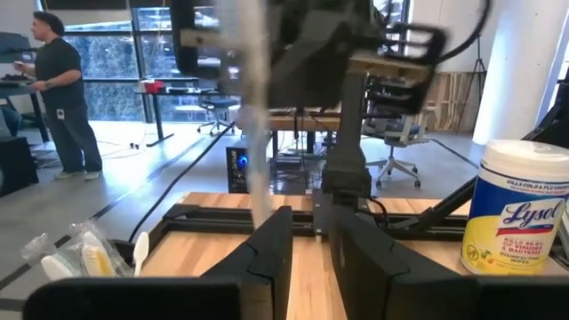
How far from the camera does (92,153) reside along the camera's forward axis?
10.261 ft

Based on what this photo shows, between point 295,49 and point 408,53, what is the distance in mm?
82

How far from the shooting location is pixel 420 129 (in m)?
2.816

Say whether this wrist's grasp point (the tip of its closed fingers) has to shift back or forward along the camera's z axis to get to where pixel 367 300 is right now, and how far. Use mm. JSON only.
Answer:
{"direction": "back", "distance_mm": 40}

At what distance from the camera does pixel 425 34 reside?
7.10 inches

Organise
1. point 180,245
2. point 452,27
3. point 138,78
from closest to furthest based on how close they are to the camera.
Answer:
point 180,245 → point 452,27 → point 138,78

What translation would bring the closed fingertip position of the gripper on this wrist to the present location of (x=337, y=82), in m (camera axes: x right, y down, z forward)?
(0.022, -0.070, 0.073)

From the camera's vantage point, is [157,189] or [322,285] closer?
[322,285]

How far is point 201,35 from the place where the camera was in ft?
0.665

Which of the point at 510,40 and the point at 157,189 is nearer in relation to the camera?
the point at 157,189

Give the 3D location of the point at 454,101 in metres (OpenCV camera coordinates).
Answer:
(2.636, -0.954, 4.469)

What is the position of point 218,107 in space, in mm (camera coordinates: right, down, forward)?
(-1080, -883, 4571)

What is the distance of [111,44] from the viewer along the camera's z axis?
448.9cm

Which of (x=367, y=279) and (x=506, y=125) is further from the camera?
(x=506, y=125)

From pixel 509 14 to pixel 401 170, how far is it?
2519mm

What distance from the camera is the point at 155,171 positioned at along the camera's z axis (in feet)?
10.864

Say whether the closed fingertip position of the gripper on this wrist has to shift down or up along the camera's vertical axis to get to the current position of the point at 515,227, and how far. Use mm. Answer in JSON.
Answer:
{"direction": "down", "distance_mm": 72}

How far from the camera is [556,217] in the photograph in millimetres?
391

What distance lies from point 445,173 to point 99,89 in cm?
524.4

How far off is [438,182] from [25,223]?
3.617 m

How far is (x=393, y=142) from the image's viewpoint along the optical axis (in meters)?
2.799

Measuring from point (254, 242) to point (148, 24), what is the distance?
5.217 m

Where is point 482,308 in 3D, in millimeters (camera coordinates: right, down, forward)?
(25, 19, 36)

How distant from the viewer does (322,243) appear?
555 mm

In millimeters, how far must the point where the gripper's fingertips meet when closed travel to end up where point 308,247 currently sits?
455

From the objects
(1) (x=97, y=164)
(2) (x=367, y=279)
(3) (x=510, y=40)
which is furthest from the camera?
(3) (x=510, y=40)

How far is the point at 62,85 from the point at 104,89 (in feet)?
7.103
